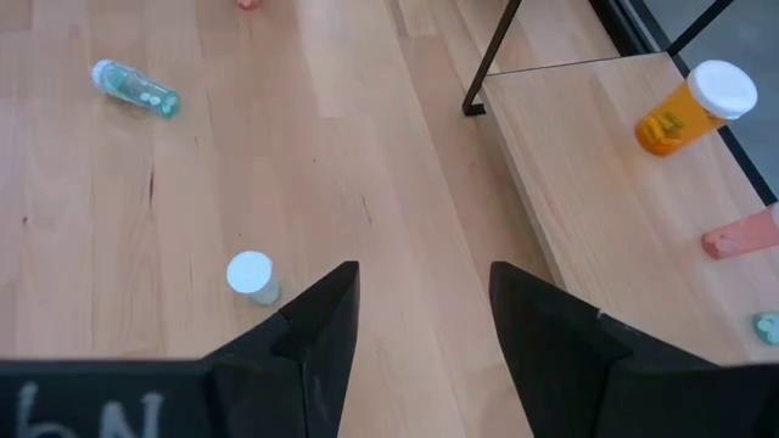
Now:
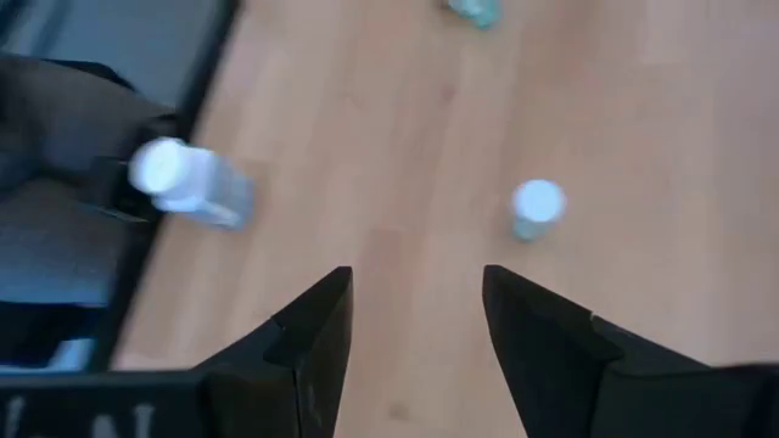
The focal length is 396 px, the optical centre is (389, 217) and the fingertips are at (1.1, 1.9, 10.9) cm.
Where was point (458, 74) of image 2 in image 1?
[154, 165]
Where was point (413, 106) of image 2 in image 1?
[112, 211]
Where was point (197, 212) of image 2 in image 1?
out of view
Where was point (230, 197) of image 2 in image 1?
out of view
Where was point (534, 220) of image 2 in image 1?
[249, 293]
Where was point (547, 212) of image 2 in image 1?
[258, 281]
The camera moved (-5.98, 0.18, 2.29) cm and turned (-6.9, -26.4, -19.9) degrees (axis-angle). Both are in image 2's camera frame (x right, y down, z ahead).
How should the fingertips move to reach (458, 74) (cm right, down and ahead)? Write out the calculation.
Same point in image 1: (154, 165)
Lens distortion: small
Corrected for the turn = (154, 165) rotated by (6.9, 26.4, 19.9) degrees = (388, 85)
Shift in x = 388 − 458 = -70 px
Pixels from centre = 388 − 389 = -1 px
Depth = (focal length × move right − pixels from centre × move ahead) ÷ shift = (396 × (-5.98) − (-1) × 2.29) ÷ (-70) = (-2368.08 − (-2.29)) ÷ (-70) = -2365.79 ÷ (-70) = 33.8 cm
Right of the camera = (x − centre x) × depth ÷ focal length = (458 − 389) × 33.8 ÷ 396 = 5.9 cm
Down from the camera = (y − centre y) × depth ÷ focal length = (74 − 217) × 33.8 ÷ 396 = -12.2 cm
From the fingertips = (right, down, depth) − fingertips = (5.9, -12.2, 33.8) − (1.1, 1.9, 10.9) = (4.8, -14.1, 22.9) cm
Between the fingers? no
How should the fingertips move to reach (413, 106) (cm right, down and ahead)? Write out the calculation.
Same point in image 1: (112, 211)
Lens distortion: small
Corrected for the turn = (112, 211) rotated by (6.9, 26.4, 19.9) degrees = (346, 117)
Shift in x = 346 − 413 = -67 px
Pixels from centre = 346 − 389 = -43 px
Depth = (focal length × move right − pixels from centre × move ahead) ÷ shift = (396 × (-5.98) − (-43) × 2.29) ÷ (-67) = (-2368.08 − (-98.47)) ÷ (-67) = -2269.61 ÷ (-67) = 33.9 cm
Right of the camera = (x − centre x) × depth ÷ focal length = (413 − 389) × 33.9 ÷ 396 = 2.1 cm
Down from the camera = (y − centre y) × depth ÷ focal length = (106 − 217) × 33.9 ÷ 396 = -9.5 cm
From the fingertips = (right, down, depth) − fingertips = (2.1, -9.5, 33.9) − (1.1, 1.9, 10.9) = (1.0, -11.4, 23.0) cm
Between the fingers? no
